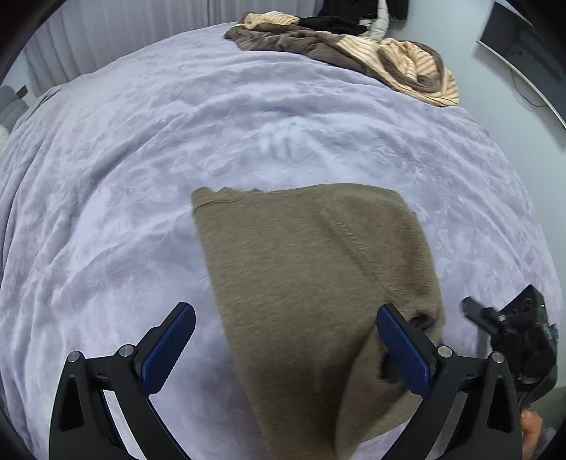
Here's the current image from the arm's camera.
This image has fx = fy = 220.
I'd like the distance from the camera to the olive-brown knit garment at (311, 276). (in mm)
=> The depth is 182 mm.
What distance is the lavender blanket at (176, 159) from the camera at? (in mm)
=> It's 275 mm away.
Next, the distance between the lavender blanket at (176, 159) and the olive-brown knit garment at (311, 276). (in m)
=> About 0.251 m, straight-line.
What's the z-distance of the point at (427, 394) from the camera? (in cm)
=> Approximately 4.7 cm.
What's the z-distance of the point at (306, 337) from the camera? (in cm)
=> The depth is 15.6 cm.
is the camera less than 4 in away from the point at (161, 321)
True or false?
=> False
